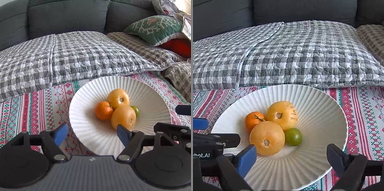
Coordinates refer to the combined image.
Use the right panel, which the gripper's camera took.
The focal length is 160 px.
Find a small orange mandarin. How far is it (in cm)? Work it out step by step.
Pixel: (254, 118)
Edges: (245, 126), (262, 113)
Span in pixels = sqrt((262 - 245)^2 + (126 - 113)^2) = 21 px
Actual span ≈ 3.5 cm
Depth = focal length * actual span / span in pixels = 160 * 3.5 / 21 = 26.7 cm
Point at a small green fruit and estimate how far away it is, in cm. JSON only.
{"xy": [293, 136], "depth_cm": 23.4}
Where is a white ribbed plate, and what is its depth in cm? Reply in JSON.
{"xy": [320, 108], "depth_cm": 26.2}
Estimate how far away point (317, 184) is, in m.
0.195
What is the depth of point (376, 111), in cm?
27.4
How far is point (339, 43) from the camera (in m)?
0.415
